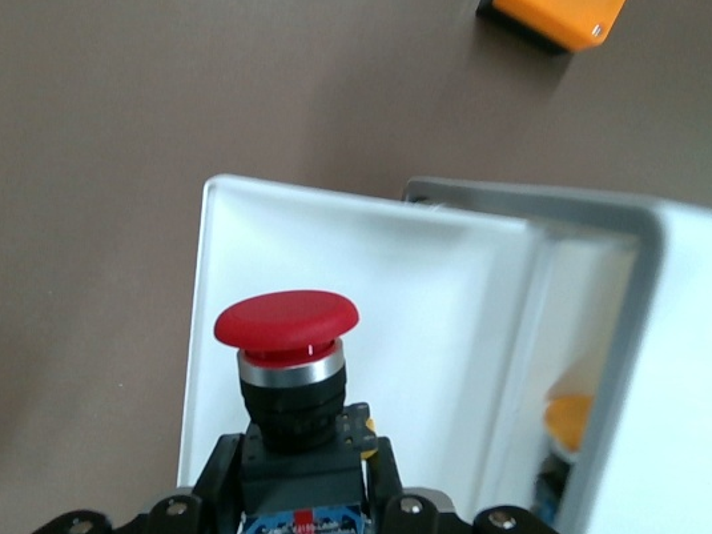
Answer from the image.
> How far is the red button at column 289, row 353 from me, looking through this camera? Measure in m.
Depth: 0.135 m.
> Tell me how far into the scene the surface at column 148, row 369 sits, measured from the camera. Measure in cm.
I'd estimate 43.2 cm.
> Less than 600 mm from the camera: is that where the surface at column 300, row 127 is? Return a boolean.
true
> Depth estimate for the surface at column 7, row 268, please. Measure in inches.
Somewhere near 15.5 in.
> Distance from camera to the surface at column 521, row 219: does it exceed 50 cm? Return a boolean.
false
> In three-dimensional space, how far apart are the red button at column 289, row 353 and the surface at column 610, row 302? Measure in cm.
12.3 cm or so.
